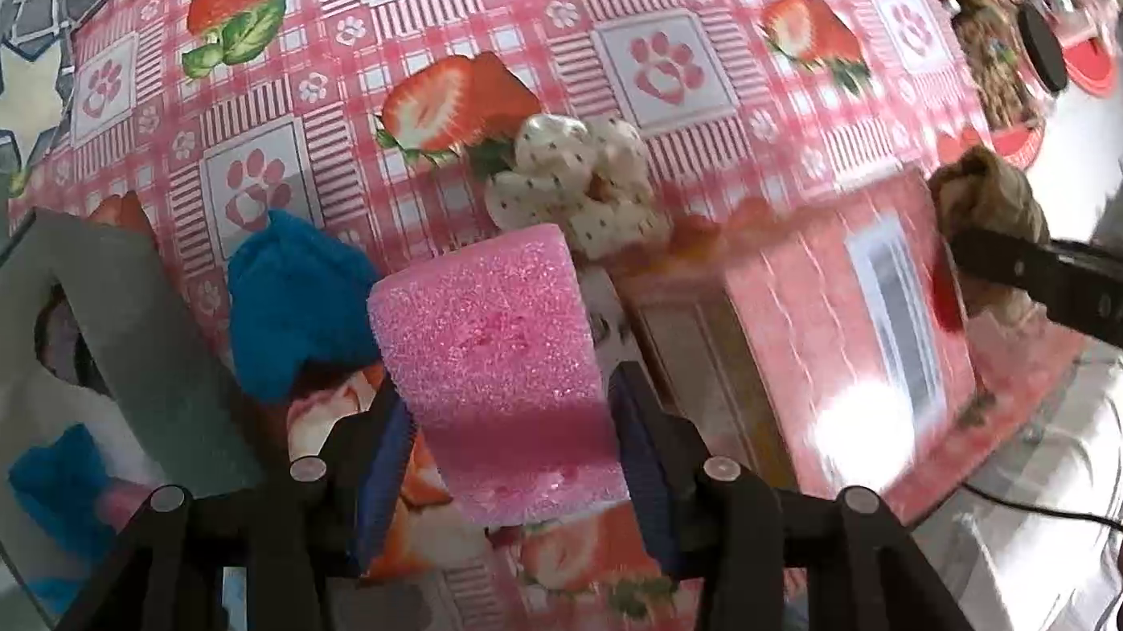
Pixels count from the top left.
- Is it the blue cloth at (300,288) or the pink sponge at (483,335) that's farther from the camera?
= blue cloth
